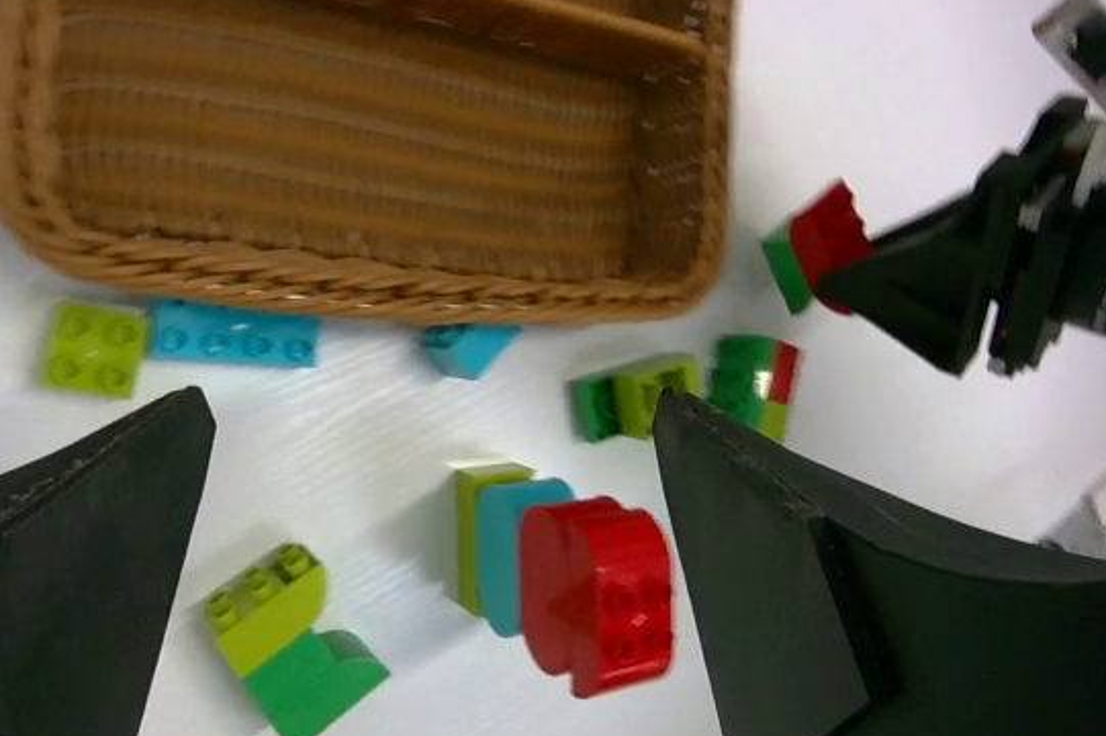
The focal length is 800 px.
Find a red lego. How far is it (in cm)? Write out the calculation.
Position in the image: (595, 561)
Edge pixels: (594, 499), (599, 691)
Apparent size = sqrt((599 - 594)**2 + (691 - 499)**2) = 192 px
Physical size ~ 6.5 cm
Depth = focal length * physical size / apparent size = 800 * 6.5 / 192 = 27.1 cm
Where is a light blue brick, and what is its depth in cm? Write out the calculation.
Position in the image: (501, 506)
Edge pixels: (482, 606), (532, 480)
Apparent size = sqrt((532 - 482)**2 + (606 - 480)**2) = 136 px
Physical size ~ 6.1 cm
Depth = focal length * physical size / apparent size = 800 * 6.1 / 136 = 35.9 cm
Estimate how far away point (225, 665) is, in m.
0.324
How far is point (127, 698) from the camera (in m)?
0.114
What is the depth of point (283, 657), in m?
0.303
